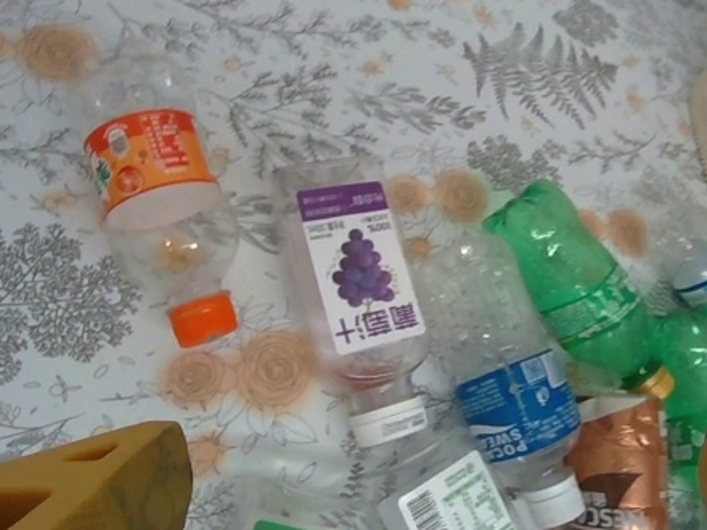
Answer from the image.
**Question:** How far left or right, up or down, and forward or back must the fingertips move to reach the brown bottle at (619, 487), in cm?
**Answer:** The fingertips need to go 10.1 cm right, 21.7 cm down and 18.4 cm forward.

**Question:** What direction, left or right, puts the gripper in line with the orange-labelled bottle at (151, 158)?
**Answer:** From what I can see, left.

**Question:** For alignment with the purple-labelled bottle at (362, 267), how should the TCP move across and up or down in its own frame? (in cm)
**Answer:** Aligning the claw with the purple-labelled bottle at (362, 267) in the gripper frame takes 4.3 cm left and 10.4 cm down.

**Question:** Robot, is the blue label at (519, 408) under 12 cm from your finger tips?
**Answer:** no

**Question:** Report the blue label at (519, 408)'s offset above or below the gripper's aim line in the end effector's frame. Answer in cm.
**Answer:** In the gripper's own frame, the vertical correction needed to align with the blue label at (519, 408) is 16.6 cm down.

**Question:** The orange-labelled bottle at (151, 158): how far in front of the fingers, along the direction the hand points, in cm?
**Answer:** 21.4 cm or so.

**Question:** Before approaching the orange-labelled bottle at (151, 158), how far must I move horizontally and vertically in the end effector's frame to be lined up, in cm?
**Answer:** The in-plane displacement from the gripper axis to the orange-labelled bottle at (151, 158) amounts to 13.9 cm left and 3.4 cm down.

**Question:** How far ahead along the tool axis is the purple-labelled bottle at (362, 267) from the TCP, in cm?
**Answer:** About 23.3 cm, forward only.

